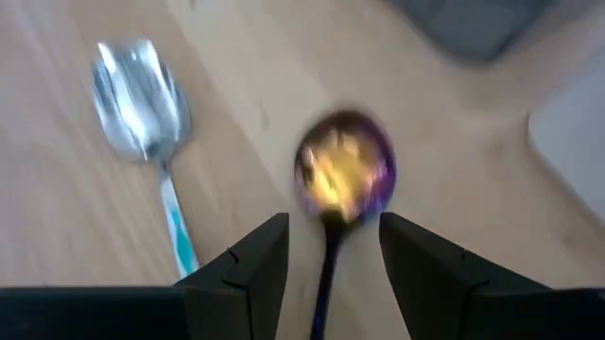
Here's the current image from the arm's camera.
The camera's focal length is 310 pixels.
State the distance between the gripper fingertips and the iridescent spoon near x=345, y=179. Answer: The fingertips are 2.0 cm from the iridescent spoon near x=345, y=179.
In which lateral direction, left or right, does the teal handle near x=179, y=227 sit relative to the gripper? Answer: The answer is left.
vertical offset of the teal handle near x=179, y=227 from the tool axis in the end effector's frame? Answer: 0.7 cm down in the tool frame.
